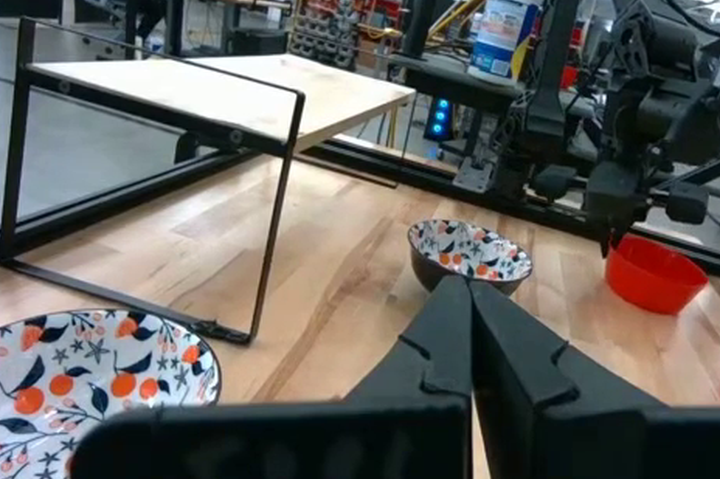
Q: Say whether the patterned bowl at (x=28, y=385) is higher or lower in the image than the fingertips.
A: Lower.
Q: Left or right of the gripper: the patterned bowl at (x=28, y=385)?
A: Left.
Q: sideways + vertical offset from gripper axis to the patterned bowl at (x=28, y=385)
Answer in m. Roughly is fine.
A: Left: 0.24 meters, down: 0.14 meters.
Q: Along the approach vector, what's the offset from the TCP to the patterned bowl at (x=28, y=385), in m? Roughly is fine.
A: 0.14 meters.
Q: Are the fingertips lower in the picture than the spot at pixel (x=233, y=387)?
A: No.
